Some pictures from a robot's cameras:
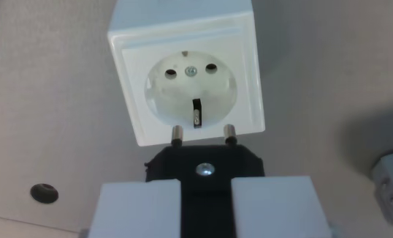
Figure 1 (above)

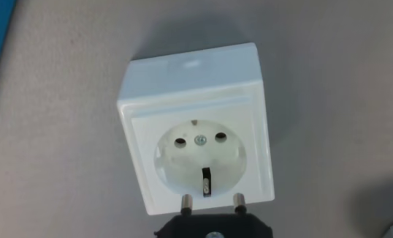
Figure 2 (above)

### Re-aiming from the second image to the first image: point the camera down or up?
down

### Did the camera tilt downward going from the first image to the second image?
no

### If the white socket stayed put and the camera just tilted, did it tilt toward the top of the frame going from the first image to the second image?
yes

